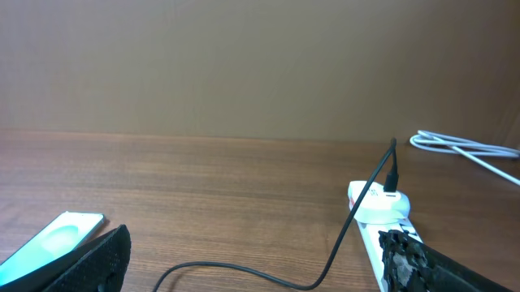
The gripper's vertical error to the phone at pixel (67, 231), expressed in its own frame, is 175 millimeters down.
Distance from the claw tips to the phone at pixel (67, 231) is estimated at 361 millimeters.
